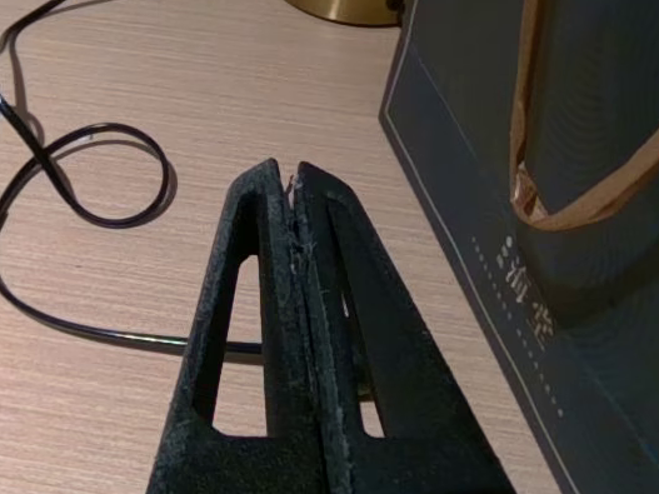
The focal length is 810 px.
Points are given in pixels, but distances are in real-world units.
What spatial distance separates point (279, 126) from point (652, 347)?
0.23 meters

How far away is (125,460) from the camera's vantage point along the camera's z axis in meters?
0.29

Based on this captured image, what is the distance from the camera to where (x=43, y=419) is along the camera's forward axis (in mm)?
299

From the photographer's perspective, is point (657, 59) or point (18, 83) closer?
point (657, 59)

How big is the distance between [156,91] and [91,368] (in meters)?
0.18

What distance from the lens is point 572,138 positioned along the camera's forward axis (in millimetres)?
273

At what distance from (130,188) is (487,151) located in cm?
16.8

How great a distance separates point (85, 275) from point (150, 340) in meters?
0.05

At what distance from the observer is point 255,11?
50.9cm

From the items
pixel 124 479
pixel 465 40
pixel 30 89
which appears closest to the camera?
pixel 124 479

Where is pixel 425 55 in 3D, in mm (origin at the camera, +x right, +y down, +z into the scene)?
(44, -90, 387)

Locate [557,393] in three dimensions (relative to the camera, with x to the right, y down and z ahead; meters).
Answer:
(0.083, 0.054, 0.317)

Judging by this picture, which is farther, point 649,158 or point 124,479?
point 124,479

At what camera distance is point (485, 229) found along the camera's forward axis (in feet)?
1.16

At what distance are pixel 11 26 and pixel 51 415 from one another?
0.27 metres

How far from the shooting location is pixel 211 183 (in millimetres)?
399

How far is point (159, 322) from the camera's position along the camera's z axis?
339 millimetres

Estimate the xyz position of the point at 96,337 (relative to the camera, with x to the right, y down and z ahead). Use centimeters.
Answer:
(-9.7, 3.8, 32.8)

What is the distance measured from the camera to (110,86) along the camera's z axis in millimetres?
440

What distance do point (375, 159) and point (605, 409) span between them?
185 millimetres

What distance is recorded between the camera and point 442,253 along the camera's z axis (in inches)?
15.39

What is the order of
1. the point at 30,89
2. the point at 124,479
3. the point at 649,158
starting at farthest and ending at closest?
the point at 30,89 → the point at 124,479 → the point at 649,158

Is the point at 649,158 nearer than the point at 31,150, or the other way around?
the point at 649,158
